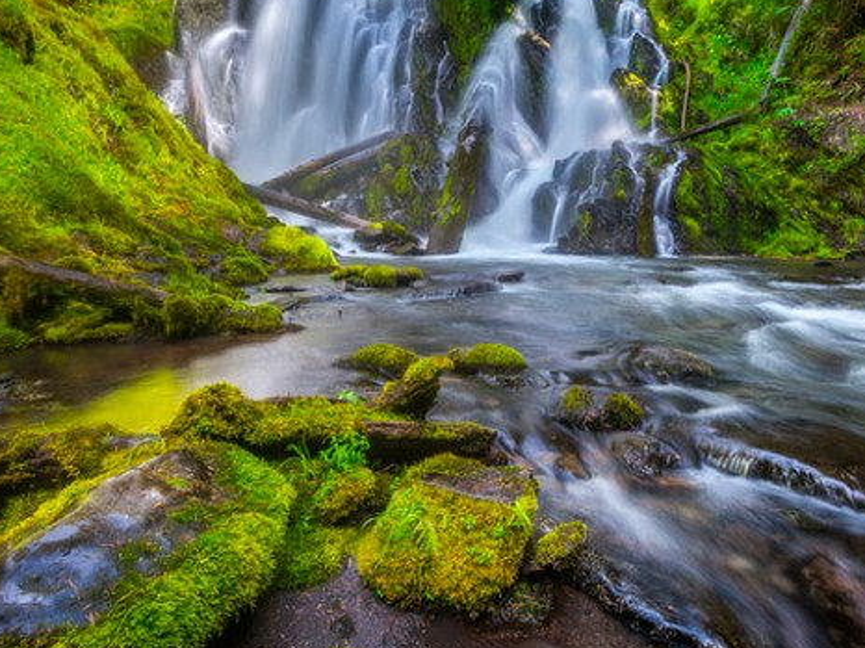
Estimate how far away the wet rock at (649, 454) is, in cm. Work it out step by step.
Endpoints: (609, 446), (680, 465)
Actual span ≈ 39.1 cm
Span in pixels = √((680 - 609)² + (465 - 446)²) = 73 px
Focal length ≈ 540 px
Depth = focal length × actual span / span in pixels = 540 × 39.1 / 73 = 289.2 cm
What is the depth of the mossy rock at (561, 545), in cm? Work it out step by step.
Endpoints: (528, 569), (586, 524)
Actual span ≈ 25.6 cm
Span in pixels = √((586 - 528)² + (569 - 524)²) = 73 px
Depth = focal length × actual span / span in pixels = 540 × 25.6 / 73 = 189.4 cm
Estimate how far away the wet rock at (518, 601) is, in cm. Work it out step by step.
Endpoints: (491, 609), (553, 609)
Actual span ≈ 19.7 cm
Span in pixels = 553 - 491 = 62 px
Depth = focal length × actual span / span in pixels = 540 × 19.7 / 62 = 171.6 cm
